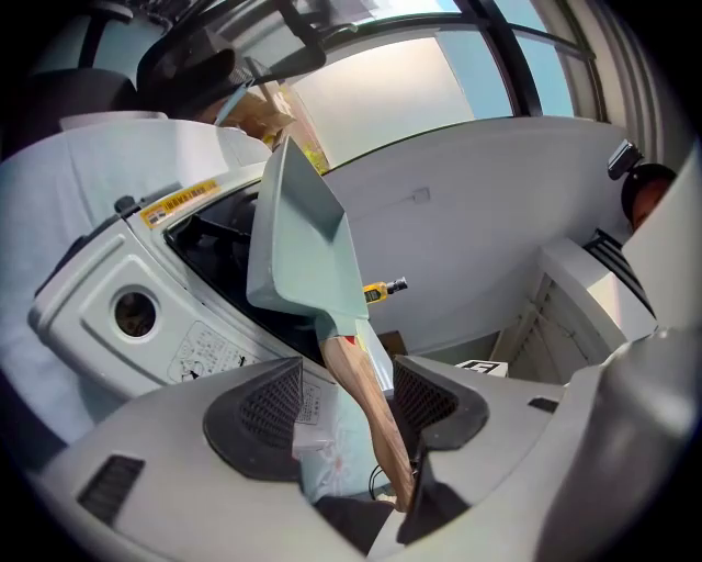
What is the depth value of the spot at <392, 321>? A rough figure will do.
167 centimeters
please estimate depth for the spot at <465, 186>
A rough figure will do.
87 centimeters
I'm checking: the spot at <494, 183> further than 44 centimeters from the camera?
Yes
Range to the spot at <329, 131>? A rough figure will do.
95 centimeters
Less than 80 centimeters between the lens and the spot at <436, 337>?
No
